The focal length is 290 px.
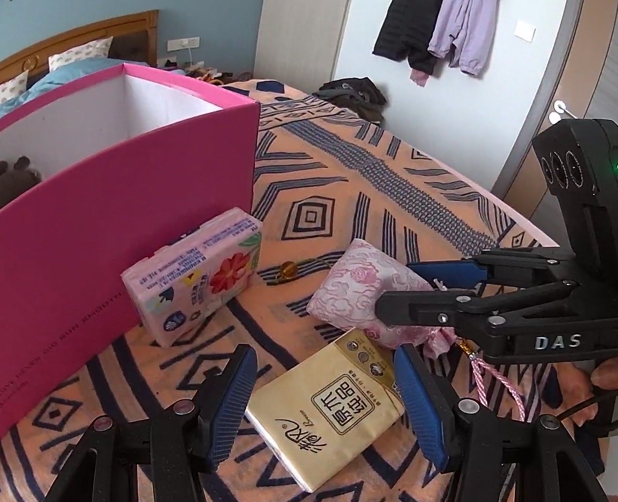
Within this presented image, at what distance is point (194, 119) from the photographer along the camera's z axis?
0.372 feet

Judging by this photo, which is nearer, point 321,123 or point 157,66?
point 321,123

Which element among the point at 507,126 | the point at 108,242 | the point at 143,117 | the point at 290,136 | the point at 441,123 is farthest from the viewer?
the point at 441,123

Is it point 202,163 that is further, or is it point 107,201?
point 202,163

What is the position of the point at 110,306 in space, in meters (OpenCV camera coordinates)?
(-0.106, 0.027, 0.127)

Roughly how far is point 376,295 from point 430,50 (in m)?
1.350

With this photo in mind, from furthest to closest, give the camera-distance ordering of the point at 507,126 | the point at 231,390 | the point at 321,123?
the point at 507,126 → the point at 321,123 → the point at 231,390

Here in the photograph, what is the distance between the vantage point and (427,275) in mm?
189

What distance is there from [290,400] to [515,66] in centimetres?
146.6

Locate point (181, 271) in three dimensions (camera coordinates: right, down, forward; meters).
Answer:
(-0.057, 0.008, 0.122)

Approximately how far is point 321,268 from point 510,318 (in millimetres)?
134

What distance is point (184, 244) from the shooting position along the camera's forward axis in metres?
0.134

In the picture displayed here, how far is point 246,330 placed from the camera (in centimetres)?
16.4

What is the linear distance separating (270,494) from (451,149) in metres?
1.545

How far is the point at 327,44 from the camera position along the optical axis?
1525mm

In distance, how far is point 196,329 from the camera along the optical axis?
15.8 centimetres

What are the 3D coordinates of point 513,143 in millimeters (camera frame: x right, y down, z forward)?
(918, -519, 1038)

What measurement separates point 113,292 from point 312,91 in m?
2.005

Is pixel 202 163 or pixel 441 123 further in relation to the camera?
pixel 441 123

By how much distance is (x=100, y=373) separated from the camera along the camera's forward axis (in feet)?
0.410

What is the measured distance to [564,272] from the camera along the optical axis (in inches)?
4.67

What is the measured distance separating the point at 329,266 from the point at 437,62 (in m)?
1.457

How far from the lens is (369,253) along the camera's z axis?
18.2 cm
